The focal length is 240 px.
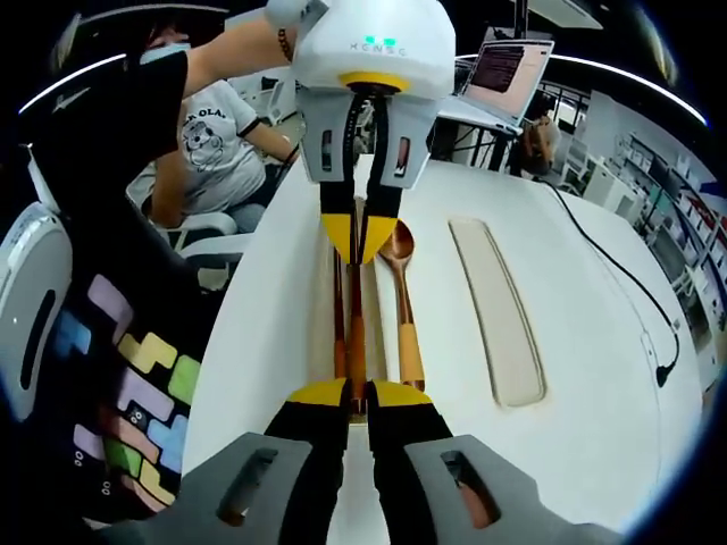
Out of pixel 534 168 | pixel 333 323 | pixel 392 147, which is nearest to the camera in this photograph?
pixel 392 147

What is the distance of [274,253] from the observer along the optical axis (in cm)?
24.2

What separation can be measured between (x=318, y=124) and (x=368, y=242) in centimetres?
9.1

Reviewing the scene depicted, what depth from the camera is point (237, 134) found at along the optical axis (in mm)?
558

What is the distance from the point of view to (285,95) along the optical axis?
238.5 centimetres

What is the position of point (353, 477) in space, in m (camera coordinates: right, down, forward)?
(-0.004, 0.129, 0.109)

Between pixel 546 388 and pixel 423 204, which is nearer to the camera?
pixel 546 388

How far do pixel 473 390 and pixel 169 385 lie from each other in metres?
0.259

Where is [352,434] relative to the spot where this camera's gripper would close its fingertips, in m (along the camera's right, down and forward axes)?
(-0.017, 0.051, 0.003)

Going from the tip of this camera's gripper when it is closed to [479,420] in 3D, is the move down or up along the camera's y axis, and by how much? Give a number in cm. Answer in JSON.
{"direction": "down", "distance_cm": 5.3}

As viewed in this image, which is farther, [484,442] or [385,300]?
[385,300]

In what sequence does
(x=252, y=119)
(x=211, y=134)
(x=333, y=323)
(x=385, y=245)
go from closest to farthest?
1. (x=333, y=323)
2. (x=385, y=245)
3. (x=211, y=134)
4. (x=252, y=119)

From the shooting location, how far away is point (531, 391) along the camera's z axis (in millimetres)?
144

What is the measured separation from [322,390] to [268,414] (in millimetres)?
82

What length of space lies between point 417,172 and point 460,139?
2.244 meters

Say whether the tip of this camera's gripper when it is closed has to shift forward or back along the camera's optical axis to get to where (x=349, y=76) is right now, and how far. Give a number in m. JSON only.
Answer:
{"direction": "back", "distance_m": 0.057}

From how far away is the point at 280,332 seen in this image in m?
0.181

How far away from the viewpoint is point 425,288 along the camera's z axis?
8.57 inches

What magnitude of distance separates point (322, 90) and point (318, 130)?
27 millimetres

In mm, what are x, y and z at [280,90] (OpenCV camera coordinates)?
(-934, -2108, 2057)

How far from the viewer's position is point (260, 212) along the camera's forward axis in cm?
63.2

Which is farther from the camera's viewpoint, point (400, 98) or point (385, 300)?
point (385, 300)

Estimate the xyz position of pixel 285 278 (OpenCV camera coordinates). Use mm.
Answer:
(-71, 6, 219)

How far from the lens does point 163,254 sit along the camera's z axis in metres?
0.265

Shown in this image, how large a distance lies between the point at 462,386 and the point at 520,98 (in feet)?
1.743

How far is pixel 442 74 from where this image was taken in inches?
2.50

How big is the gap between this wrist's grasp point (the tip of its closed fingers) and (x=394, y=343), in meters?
0.054
